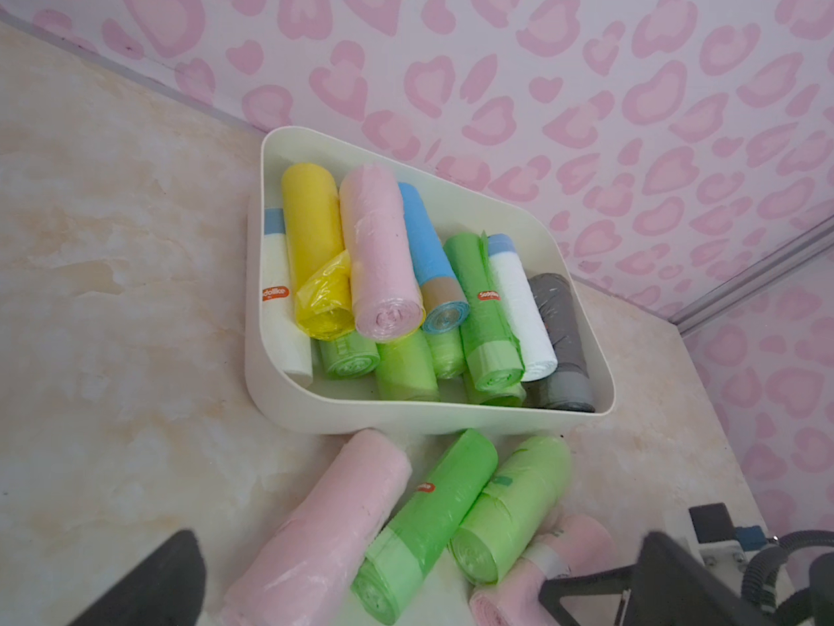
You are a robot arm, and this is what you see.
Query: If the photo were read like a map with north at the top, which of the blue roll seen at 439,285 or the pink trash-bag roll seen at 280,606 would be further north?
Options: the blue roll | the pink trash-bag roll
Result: the blue roll
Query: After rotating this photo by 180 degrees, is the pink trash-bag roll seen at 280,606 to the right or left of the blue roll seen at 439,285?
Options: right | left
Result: right
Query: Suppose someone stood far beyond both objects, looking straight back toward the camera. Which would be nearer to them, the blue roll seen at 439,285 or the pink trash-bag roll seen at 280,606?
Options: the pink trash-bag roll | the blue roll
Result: the blue roll
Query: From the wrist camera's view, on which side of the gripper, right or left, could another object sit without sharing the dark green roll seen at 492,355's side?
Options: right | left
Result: left
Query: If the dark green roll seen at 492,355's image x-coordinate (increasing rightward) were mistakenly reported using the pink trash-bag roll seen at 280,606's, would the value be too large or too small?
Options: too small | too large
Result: too small
